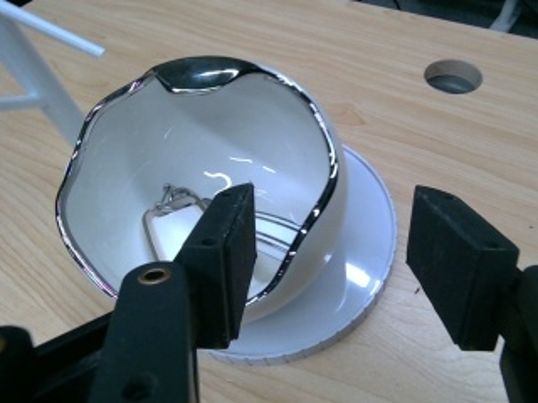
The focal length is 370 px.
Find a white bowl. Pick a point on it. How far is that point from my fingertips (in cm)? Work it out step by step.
Where the fingertips would meet: pixel (332, 222), depth ≈ 11.2 cm
White bowl: pixel (214, 125), depth ≈ 21.5 cm
Ahead = object depth − fingertip depth = 21.5 − 11.2 = 10.3 cm
Right of the fingertips ≈ -6.1 cm
Down from the fingertips ≈ -5.1 cm
Total distance = √(ahead² + right² + down²) = √(10.3² + (-6.1)² + (-5.1)²) = 13.0 cm
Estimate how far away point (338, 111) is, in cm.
31.1
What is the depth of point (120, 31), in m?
0.418
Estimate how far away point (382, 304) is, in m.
0.215
